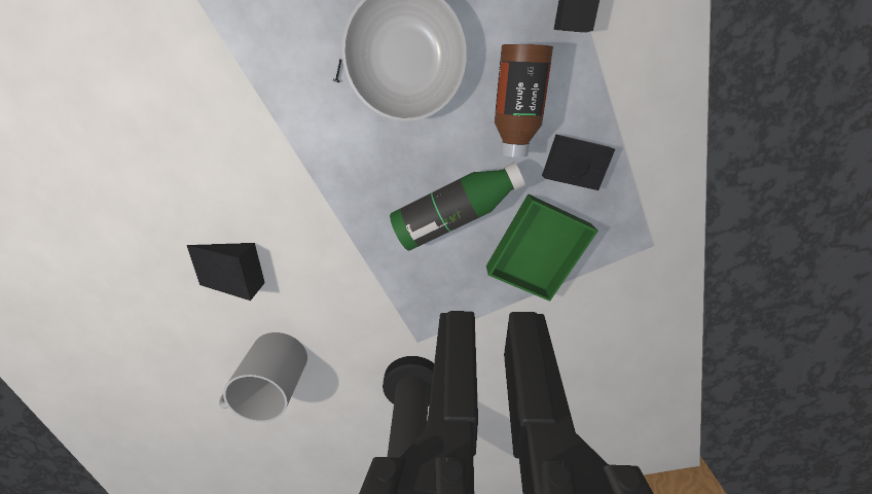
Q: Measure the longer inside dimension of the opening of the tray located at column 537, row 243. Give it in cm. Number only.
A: 10.4
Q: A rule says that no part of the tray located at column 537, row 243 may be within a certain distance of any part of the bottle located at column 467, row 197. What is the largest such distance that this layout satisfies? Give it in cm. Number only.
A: 2.1
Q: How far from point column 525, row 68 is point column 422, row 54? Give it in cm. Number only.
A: 11.3
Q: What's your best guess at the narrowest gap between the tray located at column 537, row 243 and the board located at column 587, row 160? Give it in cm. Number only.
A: 2.7
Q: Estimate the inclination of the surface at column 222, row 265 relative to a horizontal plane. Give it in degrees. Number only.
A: 27
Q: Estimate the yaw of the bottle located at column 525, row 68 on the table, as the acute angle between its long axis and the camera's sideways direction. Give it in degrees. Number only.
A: 88
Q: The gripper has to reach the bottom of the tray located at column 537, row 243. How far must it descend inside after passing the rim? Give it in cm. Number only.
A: 2.3
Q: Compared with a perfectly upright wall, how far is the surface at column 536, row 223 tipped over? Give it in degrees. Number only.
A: 90
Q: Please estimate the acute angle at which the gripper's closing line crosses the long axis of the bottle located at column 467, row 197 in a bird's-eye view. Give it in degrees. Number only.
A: 26
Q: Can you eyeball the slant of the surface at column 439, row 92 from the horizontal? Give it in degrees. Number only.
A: 47
